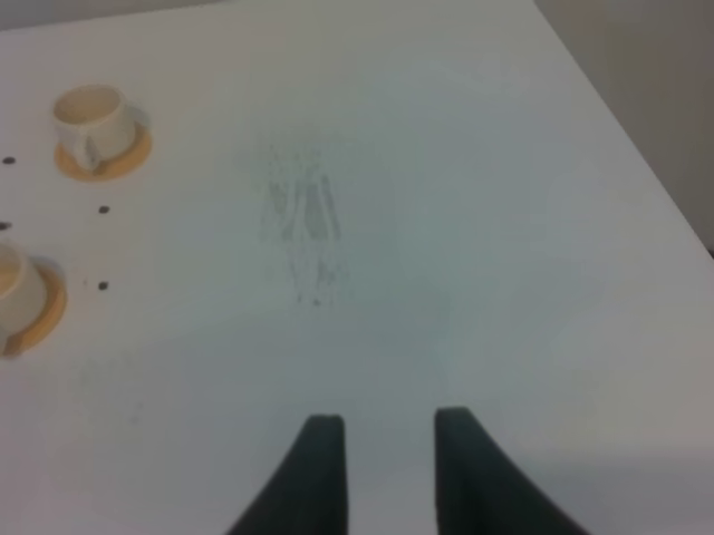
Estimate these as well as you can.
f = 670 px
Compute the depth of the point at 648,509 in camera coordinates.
11.1 centimeters or so.

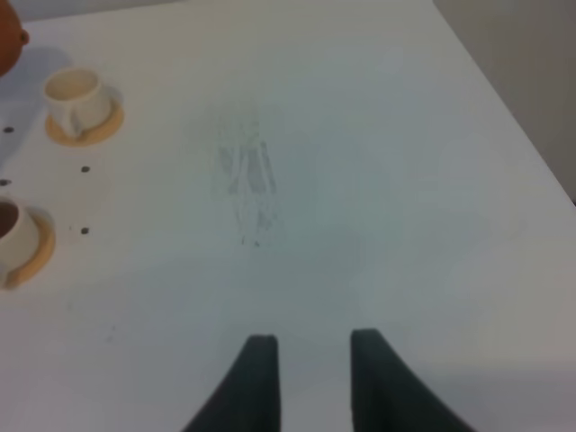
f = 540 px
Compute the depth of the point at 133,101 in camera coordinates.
49.2 centimeters or so.

